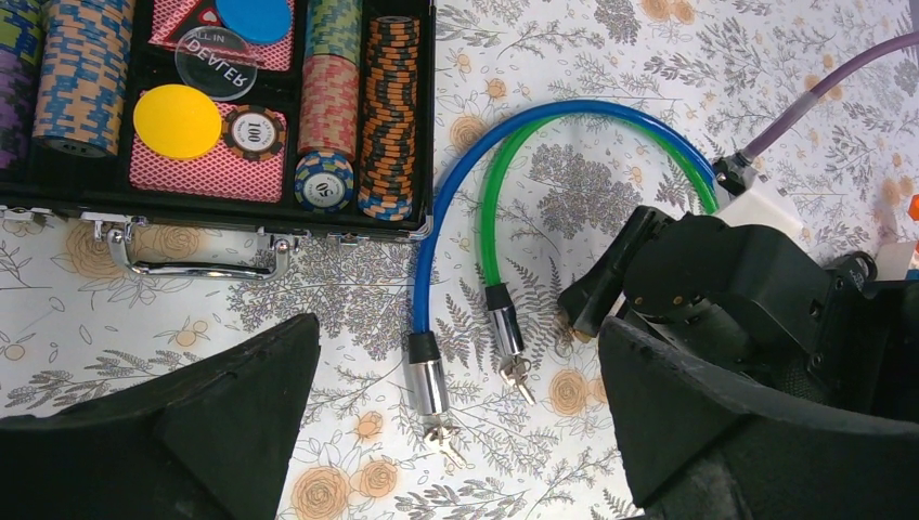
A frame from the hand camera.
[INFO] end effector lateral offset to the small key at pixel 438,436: Left by 1.6 cm.
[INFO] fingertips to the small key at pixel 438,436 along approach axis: 4.8 cm.
